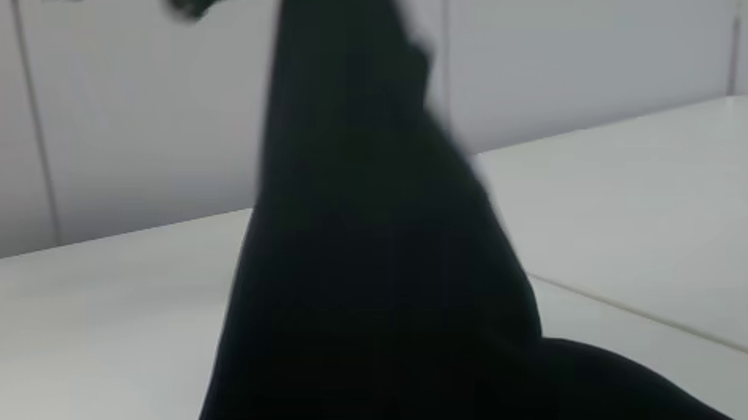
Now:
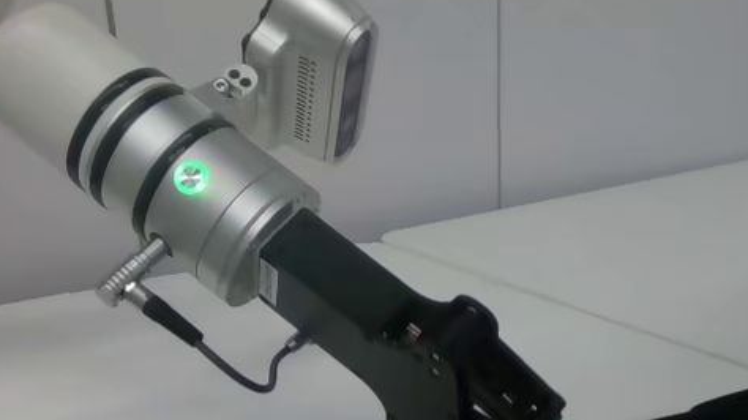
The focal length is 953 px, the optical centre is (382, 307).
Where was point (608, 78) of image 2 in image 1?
[563, 14]
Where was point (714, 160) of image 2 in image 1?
[676, 100]
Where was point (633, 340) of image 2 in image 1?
[589, 308]
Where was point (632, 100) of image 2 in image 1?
[589, 37]
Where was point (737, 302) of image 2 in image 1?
[701, 260]
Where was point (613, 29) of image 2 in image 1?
out of view
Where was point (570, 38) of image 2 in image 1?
out of view
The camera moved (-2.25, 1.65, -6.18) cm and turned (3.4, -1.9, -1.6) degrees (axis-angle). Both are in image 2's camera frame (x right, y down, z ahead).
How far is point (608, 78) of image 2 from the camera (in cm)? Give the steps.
In image 1: (563, 14)
Lens distortion: small
With the camera's turn undone = (563, 14) rotated by (-3.4, 1.9, 1.6) degrees = (600, 79)
Disparity in x = 600 - 608 = -8 px, too small to triangulate
Depth ≈ 108.8 cm
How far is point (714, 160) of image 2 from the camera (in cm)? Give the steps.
In image 1: (676, 100)
Lens distortion: small
With the camera's turn undone = (676, 100) rotated by (-3.4, 1.9, 1.6) degrees = (712, 165)
Disparity in y = 165 - 160 = 5 px, too small to triangulate
Depth ≈ 120.6 cm
